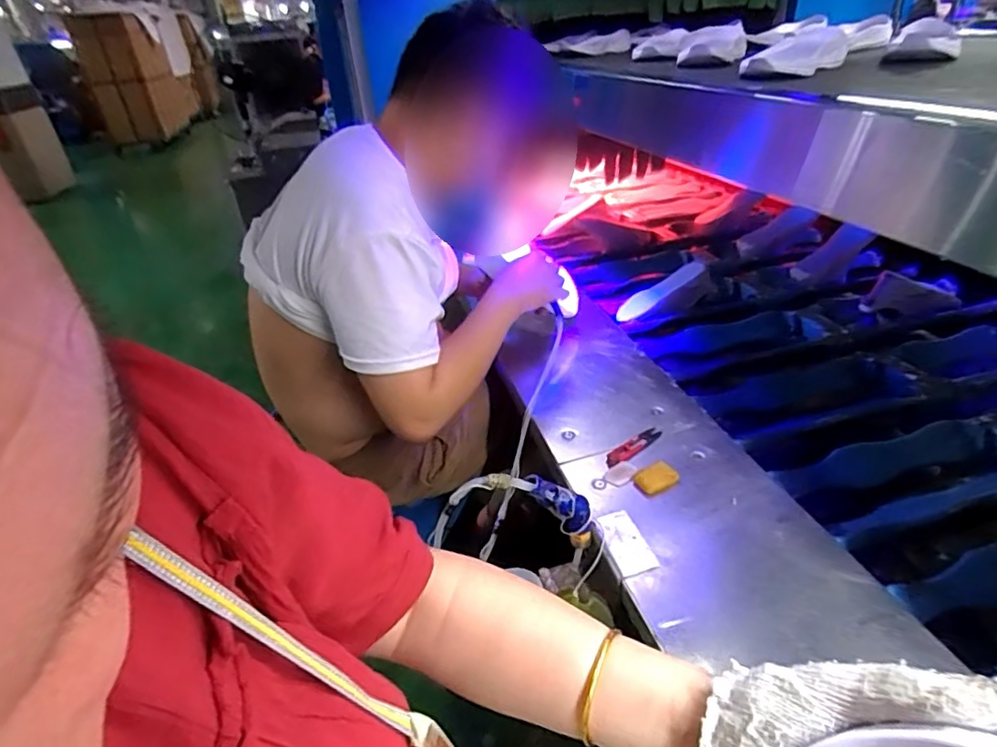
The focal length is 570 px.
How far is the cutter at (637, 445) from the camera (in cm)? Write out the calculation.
Opposite edges: (606, 464), (660, 429)
Physical span parallel to the image plane ≈ 8.7 cm
Span in pixels = √((660 − 606)² + (464 − 429)²) = 64 px
Distance = focal length × physical span ÷ span in pixels = 570 × 8.7 ÷ 64 = 77.5 cm
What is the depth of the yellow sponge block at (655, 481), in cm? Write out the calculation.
Opposite edges: (637, 488), (674, 468)
Physical span parallel to the image plane ≈ 5.2 cm
Span in pixels = √((674 − 637)² + (488 − 468)²) = 42 px
Distance = focal length × physical span ÷ span in pixels = 570 × 5.2 ÷ 42 = 70.6 cm
